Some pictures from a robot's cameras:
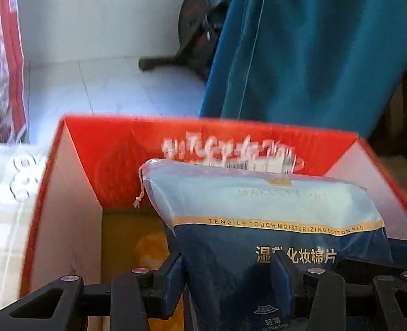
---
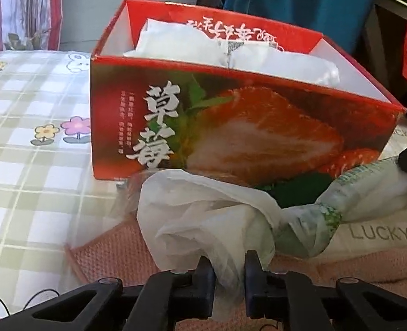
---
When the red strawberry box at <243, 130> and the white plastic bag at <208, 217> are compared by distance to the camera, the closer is the white plastic bag.
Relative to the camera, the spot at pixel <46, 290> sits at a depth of 21.1 cm.
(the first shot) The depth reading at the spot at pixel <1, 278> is 26.0 cm.
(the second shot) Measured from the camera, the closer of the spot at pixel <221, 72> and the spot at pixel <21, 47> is the spot at pixel <221, 72>.
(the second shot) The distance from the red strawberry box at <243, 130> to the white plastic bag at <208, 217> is 16.6 cm.
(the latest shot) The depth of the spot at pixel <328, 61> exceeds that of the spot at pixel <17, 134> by 5.1 cm.
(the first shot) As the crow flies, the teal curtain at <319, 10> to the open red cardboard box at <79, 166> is 34.4 cm.
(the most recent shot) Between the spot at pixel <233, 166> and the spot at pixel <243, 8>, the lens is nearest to the spot at pixel <233, 166>.
